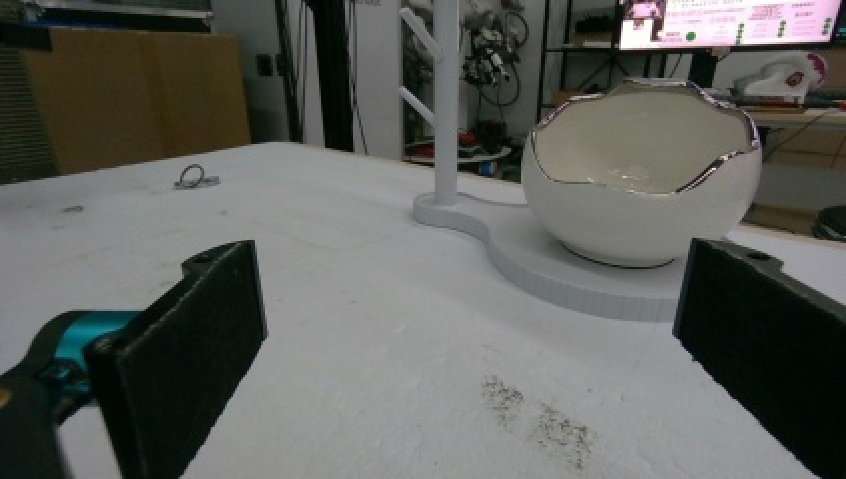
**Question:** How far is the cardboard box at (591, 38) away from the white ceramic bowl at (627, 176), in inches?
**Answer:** 118.6 inches

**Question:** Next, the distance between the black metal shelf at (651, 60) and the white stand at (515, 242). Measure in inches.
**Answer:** 110.8 inches

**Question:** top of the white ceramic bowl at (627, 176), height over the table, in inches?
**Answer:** 4.4 inches

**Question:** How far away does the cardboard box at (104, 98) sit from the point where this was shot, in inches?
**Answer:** 70.8 inches

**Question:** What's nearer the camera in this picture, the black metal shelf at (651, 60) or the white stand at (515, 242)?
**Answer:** the white stand

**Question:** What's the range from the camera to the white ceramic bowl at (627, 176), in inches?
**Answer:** 11.7 inches

